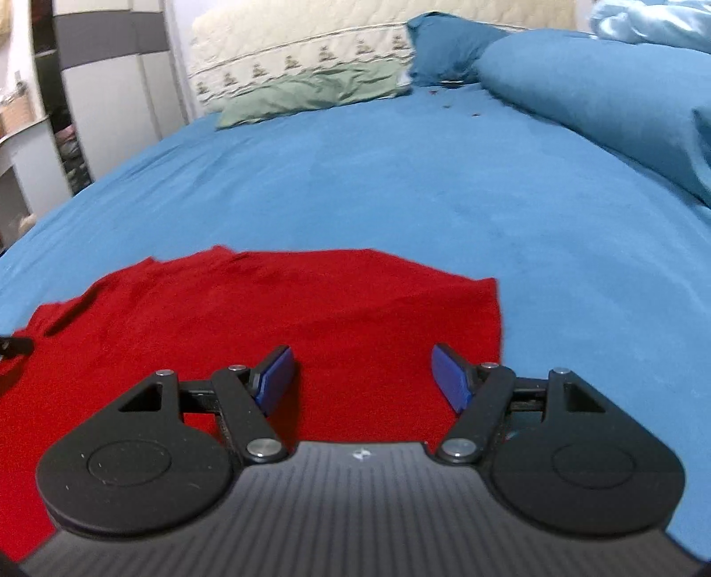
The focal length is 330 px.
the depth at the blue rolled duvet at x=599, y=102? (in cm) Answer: Approx. 28.9 cm.
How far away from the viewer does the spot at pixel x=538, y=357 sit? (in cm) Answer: Approx. 12.0 cm.
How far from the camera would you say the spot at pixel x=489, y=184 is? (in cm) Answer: Approx. 26.3 cm.
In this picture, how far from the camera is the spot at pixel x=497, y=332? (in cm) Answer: Approx. 13.0 cm.
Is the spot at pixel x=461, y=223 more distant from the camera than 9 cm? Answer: Yes.
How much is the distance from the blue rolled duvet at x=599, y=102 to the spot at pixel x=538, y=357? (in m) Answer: Approx. 0.382 m.
